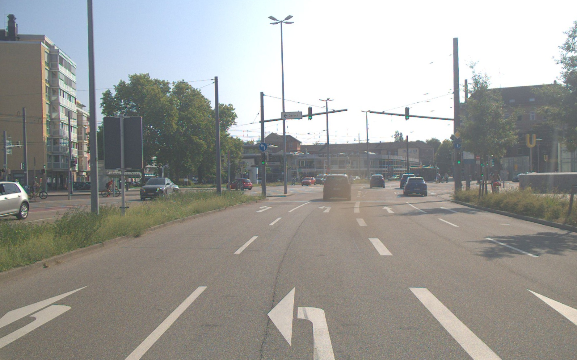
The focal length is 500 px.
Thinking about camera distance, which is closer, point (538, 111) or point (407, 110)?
point (538, 111)

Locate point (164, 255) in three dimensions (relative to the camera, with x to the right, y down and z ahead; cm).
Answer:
(-247, 144, 996)

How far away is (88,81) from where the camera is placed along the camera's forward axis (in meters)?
13.5

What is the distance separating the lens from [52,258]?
29.1ft

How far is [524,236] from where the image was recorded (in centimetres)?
1320

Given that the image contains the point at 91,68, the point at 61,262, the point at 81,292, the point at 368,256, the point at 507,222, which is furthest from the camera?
the point at 507,222

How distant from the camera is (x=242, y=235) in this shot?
13256 mm

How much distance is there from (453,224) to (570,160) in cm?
3377

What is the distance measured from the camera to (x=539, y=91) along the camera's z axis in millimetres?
16304

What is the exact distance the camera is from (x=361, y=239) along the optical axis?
1262 cm

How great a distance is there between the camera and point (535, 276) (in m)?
7.91

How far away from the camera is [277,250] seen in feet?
34.7

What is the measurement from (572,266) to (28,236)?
34.0 feet

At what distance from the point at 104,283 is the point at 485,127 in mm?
23547

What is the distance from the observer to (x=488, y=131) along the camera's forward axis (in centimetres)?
2713

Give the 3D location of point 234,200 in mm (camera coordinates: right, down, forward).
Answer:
(-2645, 939, 24520)

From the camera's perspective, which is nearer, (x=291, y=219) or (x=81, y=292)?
(x=81, y=292)

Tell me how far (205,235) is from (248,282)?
19.8ft

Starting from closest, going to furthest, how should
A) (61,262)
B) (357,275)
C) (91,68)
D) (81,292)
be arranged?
(81,292), (357,275), (61,262), (91,68)

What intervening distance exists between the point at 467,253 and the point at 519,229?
5.58 metres

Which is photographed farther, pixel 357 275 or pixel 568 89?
pixel 568 89

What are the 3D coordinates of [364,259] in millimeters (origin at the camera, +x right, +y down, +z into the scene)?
(1448, 1458, 9532)

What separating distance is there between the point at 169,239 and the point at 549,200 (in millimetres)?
14197
